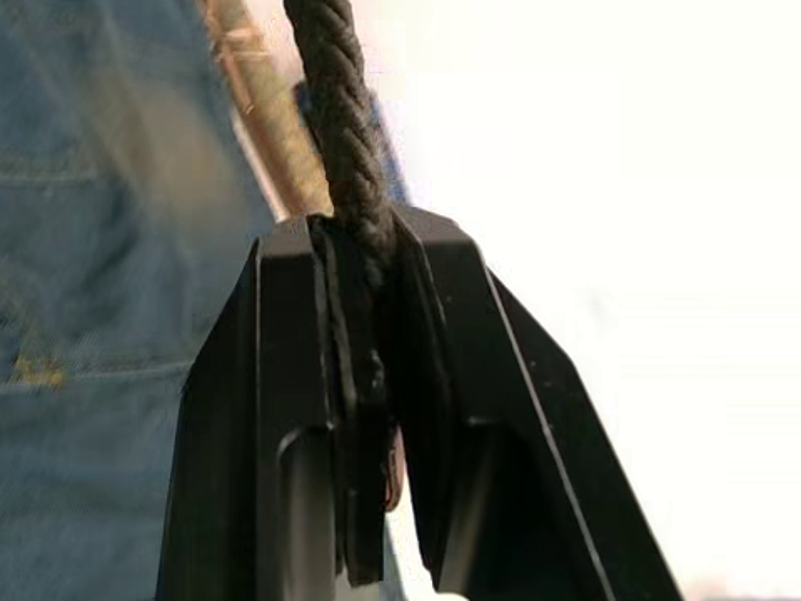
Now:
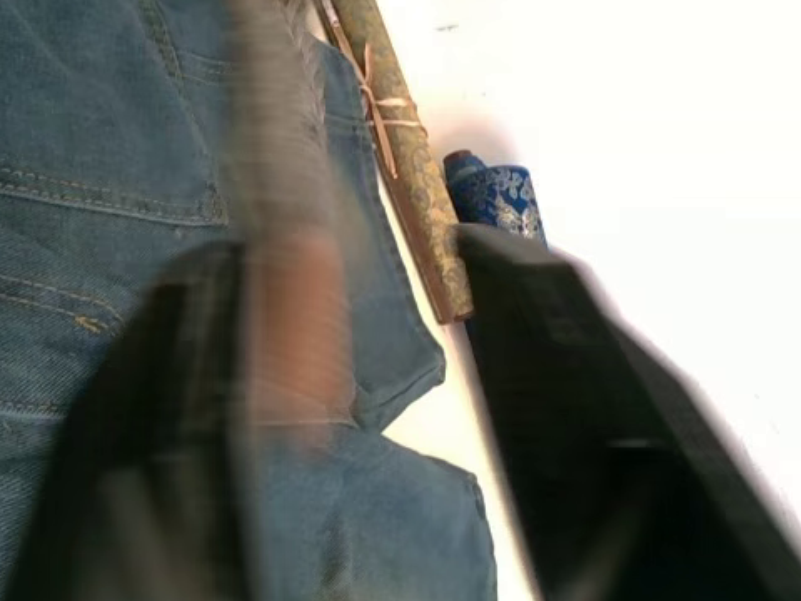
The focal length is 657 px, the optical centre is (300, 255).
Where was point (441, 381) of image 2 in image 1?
hidden
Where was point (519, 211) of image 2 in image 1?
hidden
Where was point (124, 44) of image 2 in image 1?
out of view
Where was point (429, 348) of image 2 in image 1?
hidden
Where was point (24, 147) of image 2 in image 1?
out of view
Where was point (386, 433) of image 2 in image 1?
hidden
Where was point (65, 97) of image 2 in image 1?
out of view
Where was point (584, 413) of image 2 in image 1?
on the gripper
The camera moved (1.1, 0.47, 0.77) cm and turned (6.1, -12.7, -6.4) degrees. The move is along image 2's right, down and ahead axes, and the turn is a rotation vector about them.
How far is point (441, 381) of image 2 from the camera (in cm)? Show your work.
In image 1: hidden, so can't triangulate
Estimated depth: about 44.7 cm
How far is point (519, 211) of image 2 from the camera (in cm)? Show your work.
In image 1: hidden, so can't triangulate
Estimated depth: about 52.4 cm
